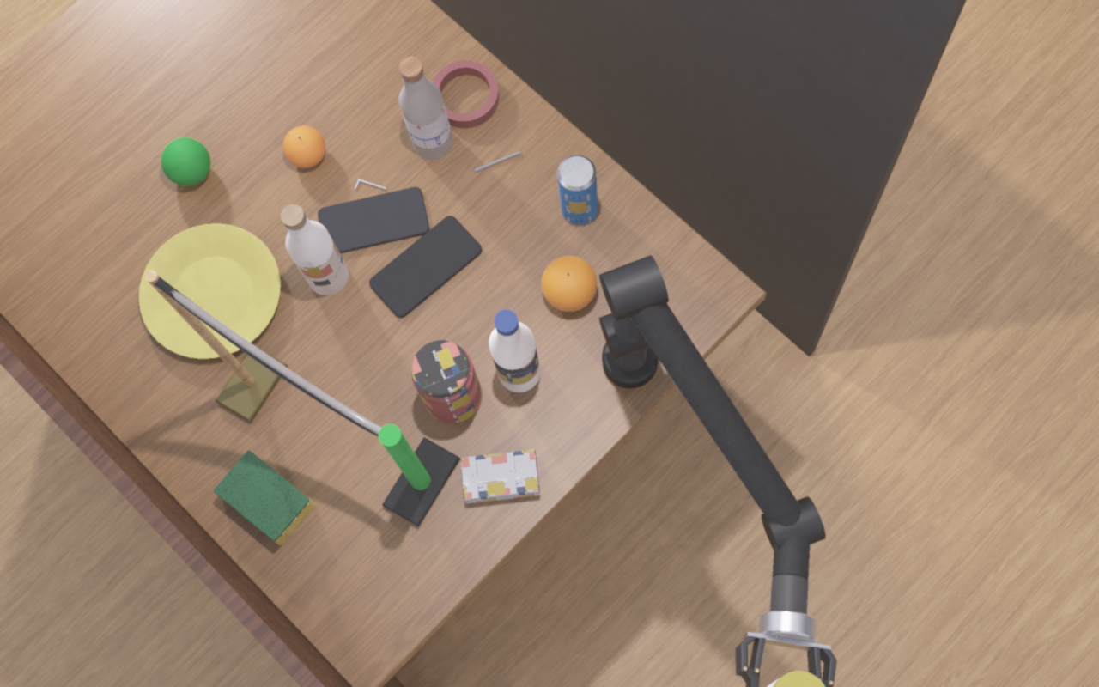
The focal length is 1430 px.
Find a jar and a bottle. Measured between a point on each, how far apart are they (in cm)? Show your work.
Jar: pixel (446, 381), depth ≈ 185.7 cm
Bottle: pixel (424, 112), depth ≈ 196.7 cm
Difference across the image ≈ 37.0 cm
Depth difference = 196.7 - 185.7 = 11.0 cm
Distance = sqrt(difference across the image^2 + depth difference^2) = sqrt(37.0^2 + 11.0^2) = 38.6 cm
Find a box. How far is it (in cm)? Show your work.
Position in the image: (500, 476)
Edges: (463, 480), (538, 472)
Size in the image = sqrt((538 - 463)^2 + (480 - 472)^2) = 75 px
Real size ≈ 10.2 cm
Distance = focal length * real size / size in the image = 1430 * 10.2 / 75 = 194.5 cm
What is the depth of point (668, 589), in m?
2.758
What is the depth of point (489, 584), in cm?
277.8
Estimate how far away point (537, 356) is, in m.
1.943
